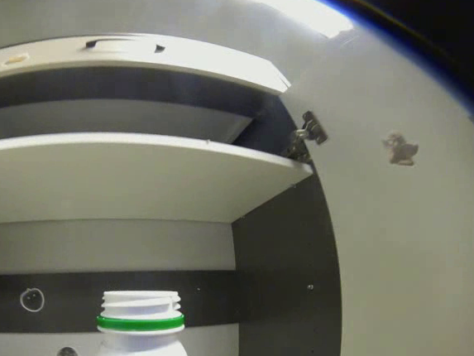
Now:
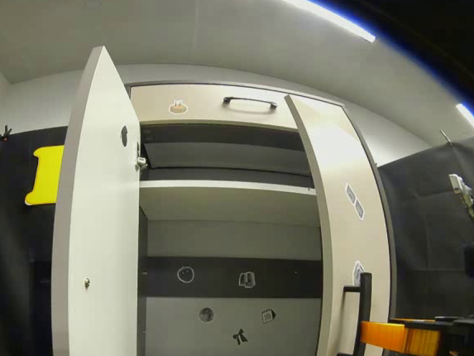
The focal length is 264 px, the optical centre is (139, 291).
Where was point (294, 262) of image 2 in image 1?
[201, 274]
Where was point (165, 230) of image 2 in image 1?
[8, 238]
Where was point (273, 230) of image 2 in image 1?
[164, 225]
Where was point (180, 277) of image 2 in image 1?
[25, 304]
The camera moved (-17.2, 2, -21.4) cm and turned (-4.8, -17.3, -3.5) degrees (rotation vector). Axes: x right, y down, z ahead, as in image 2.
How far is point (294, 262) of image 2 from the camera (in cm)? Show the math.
In image 1: (201, 274)
Lens distortion: too large to triangulate
Depth ≈ 62.5 cm
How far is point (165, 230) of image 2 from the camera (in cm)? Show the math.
In image 1: (8, 238)
Lens distortion: too large to triangulate
Depth ≈ 68.5 cm
